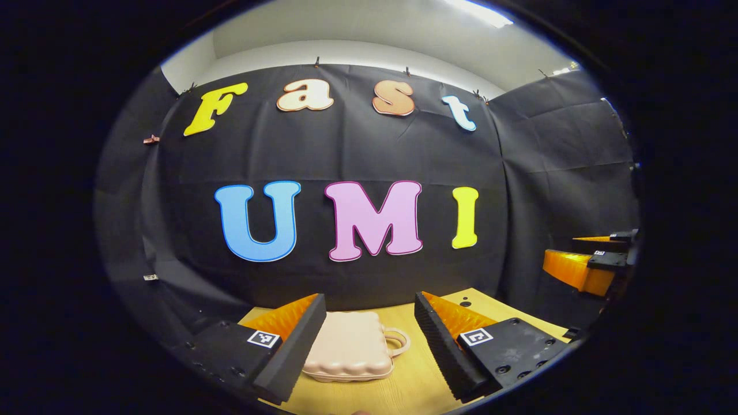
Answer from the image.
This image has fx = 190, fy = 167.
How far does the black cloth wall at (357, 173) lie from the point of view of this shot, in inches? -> Around 25.8 inches
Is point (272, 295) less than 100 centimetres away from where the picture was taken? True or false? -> True
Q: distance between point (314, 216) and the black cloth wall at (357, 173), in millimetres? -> Around 228 millimetres
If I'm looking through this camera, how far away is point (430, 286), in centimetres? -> Around 73.2 centimetres
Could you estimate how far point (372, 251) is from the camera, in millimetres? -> Around 662 millimetres
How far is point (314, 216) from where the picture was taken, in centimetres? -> Around 61.3 centimetres
